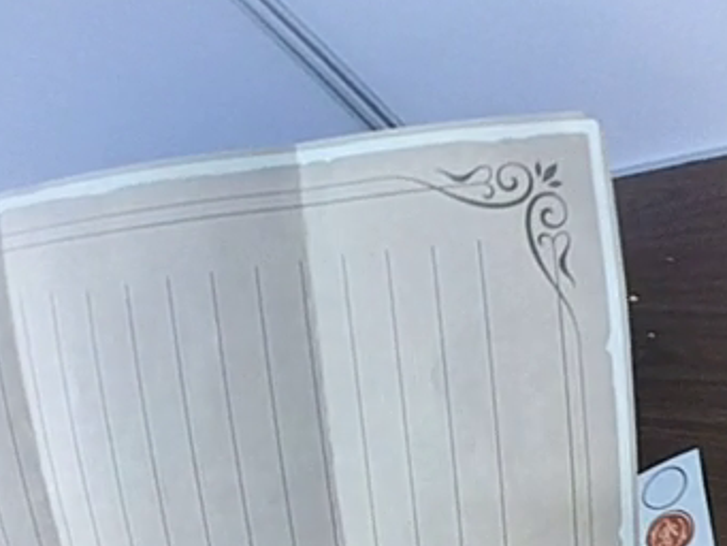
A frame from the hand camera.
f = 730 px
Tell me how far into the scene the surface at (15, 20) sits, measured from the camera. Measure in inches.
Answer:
Around 29.4 inches.
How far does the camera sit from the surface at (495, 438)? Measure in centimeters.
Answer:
Around 16.4 centimeters.
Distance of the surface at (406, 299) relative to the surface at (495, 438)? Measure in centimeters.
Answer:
Around 3.9 centimeters.
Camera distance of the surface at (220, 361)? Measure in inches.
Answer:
Around 6.9 inches.
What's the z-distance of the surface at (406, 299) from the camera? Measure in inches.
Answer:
Around 6.6 inches.
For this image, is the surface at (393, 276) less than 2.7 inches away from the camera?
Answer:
No.
